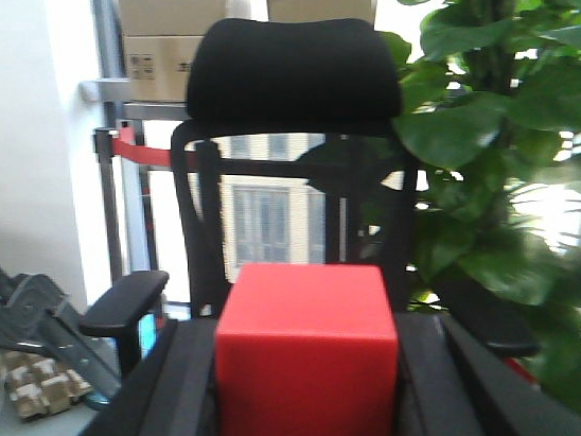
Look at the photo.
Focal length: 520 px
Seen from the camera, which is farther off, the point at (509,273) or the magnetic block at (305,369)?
point at (509,273)

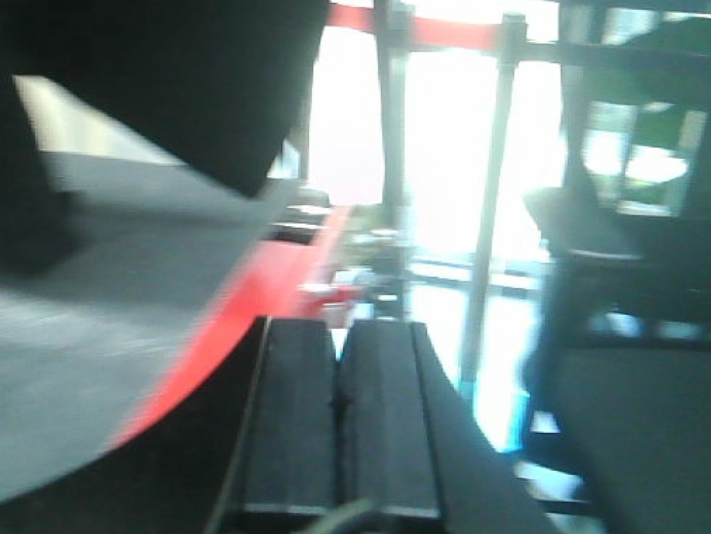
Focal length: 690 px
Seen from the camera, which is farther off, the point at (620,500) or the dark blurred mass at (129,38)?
point at (620,500)

